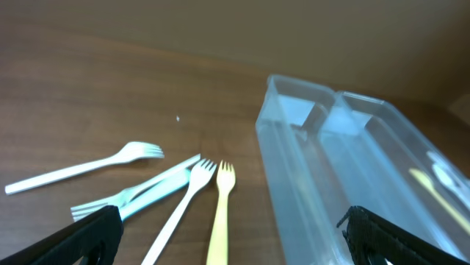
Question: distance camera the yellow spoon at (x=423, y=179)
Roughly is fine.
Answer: 387 millimeters

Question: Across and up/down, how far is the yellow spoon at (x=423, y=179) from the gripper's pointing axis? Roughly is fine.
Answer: Right 309 millimeters, down 166 millimeters

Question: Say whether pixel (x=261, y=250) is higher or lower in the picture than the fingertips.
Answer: Lower

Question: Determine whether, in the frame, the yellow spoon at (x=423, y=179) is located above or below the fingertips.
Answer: Above

